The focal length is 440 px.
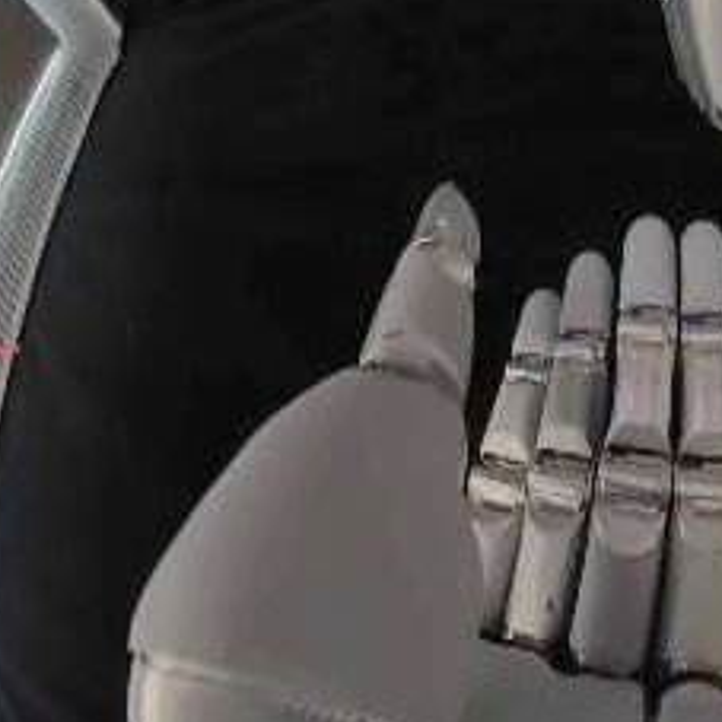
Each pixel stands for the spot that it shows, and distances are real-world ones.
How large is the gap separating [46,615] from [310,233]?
3.010ft

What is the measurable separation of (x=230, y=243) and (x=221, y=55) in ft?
2.047

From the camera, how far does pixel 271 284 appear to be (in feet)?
2.753

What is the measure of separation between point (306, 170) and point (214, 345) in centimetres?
34.9

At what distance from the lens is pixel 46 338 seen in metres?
1.087

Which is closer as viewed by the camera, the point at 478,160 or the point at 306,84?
the point at 478,160

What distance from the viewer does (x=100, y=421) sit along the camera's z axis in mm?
907

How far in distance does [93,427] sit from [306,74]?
0.842 metres

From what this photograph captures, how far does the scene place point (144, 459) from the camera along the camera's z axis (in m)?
0.831

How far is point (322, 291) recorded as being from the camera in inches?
31.15

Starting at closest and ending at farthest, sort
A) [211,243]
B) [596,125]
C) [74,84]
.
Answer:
1. [596,125]
2. [211,243]
3. [74,84]

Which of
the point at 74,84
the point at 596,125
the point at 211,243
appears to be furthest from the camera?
the point at 74,84

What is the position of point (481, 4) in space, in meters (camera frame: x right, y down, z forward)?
(0.266, -0.681, 0.876)

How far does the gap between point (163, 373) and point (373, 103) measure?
641 mm

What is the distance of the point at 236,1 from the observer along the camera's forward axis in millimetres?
1270

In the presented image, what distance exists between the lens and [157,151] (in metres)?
1.144

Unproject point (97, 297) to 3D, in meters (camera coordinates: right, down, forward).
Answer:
(-0.701, -0.139, 1.043)

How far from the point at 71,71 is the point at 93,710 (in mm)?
1620

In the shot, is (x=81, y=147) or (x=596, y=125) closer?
(x=596, y=125)

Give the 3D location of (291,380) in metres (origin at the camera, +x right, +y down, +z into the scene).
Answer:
(-0.123, 0.026, 0.759)

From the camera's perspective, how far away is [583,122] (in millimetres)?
692

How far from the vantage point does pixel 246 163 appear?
3.201 ft

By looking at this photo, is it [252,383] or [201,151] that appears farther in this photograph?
[201,151]
